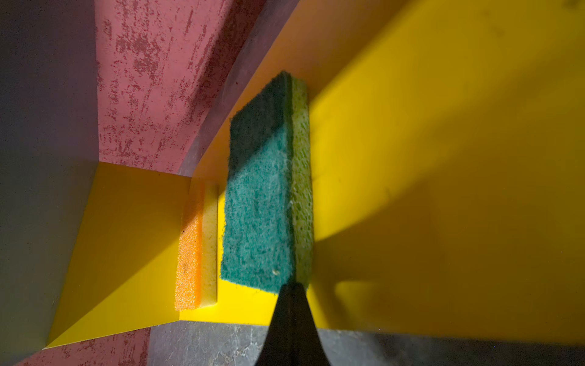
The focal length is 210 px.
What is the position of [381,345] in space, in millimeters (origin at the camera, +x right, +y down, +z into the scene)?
(39, 65, 84)

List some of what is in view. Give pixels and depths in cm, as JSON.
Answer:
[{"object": "dark green sponge", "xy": [258, 203], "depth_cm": 12.1}, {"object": "orange sponge", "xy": [189, 244], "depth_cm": 21.6}]

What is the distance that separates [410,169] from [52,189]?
0.253 meters

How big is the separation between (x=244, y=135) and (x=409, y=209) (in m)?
0.111

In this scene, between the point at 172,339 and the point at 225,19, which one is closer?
the point at 225,19

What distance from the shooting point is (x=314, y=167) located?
11.4 centimetres

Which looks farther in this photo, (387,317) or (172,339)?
(172,339)

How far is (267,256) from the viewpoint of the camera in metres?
0.106

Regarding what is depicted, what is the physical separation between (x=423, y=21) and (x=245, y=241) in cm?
12.9

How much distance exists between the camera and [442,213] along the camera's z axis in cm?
6.6

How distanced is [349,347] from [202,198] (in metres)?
0.181

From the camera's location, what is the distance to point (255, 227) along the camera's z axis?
119mm

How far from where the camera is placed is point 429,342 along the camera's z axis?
0.237 feet

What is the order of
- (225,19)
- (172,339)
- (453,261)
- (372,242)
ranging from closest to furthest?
(453,261), (372,242), (225,19), (172,339)

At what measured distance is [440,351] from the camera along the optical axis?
2.74 inches

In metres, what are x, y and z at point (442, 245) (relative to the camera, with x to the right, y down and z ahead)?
(0.048, 0.020, 0.064)

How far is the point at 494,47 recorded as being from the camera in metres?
0.061

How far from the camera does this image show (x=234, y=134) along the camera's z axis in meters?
0.160
